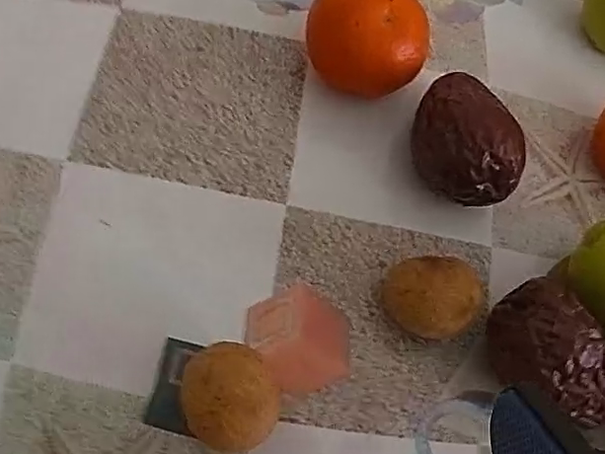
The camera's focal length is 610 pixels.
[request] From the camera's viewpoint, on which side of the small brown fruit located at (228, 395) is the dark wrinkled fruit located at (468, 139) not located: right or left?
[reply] left
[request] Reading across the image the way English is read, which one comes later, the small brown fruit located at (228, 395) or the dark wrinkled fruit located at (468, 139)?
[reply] the dark wrinkled fruit
